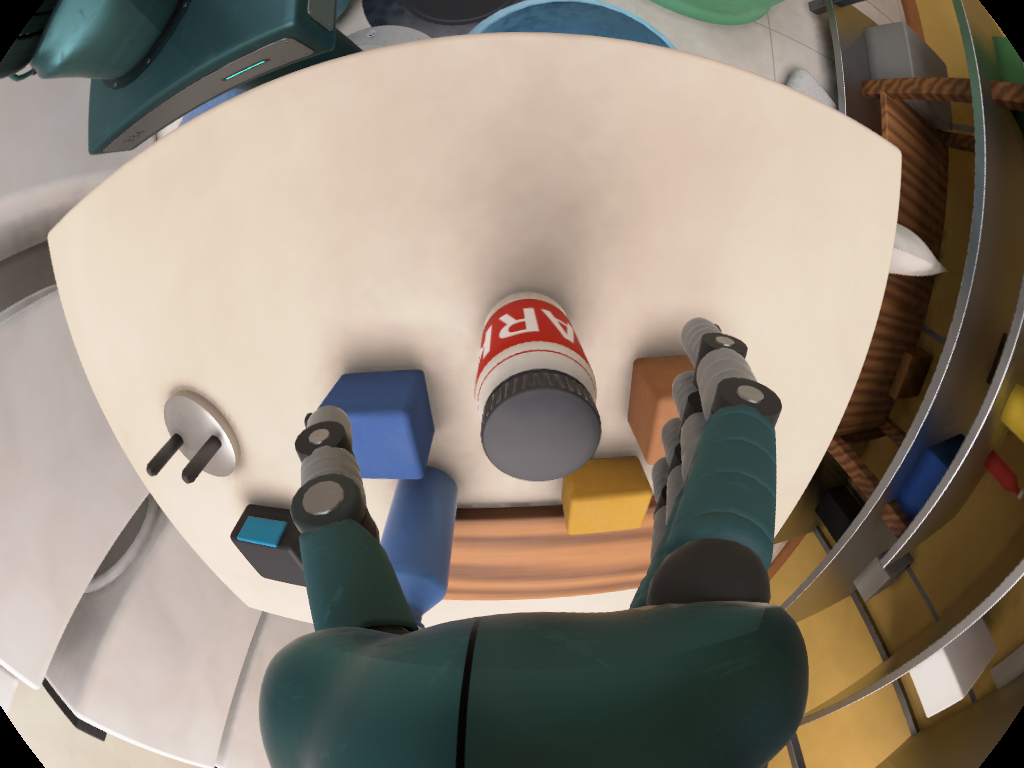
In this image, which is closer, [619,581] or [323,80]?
[323,80]

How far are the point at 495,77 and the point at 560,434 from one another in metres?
0.21

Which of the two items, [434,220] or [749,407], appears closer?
[749,407]

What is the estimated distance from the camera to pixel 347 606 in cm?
6.3

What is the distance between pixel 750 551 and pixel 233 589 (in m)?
0.86

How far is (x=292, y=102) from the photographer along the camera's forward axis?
16.1cm

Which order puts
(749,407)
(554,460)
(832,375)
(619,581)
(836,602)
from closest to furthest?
(749,407), (554,460), (832,375), (619,581), (836,602)

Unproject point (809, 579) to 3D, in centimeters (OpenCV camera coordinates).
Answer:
(114.5, 75.2, 92.5)

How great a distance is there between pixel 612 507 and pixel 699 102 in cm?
31.1

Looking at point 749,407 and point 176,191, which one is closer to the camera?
point 749,407

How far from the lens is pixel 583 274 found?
23.3 centimetres

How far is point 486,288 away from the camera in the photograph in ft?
0.78

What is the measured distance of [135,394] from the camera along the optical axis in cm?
27.2

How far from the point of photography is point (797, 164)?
7.17 inches

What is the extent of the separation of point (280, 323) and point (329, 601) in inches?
9.74

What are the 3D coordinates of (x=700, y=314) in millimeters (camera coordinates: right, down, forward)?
(143, -53, 248)

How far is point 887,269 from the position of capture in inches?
8.50

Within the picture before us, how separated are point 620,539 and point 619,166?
345mm

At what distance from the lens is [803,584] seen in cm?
95.1

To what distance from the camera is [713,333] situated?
10.8cm

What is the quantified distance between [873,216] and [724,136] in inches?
7.55

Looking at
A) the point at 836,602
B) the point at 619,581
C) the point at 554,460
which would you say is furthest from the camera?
the point at 836,602

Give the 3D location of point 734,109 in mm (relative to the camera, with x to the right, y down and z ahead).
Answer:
(154, -190, 168)
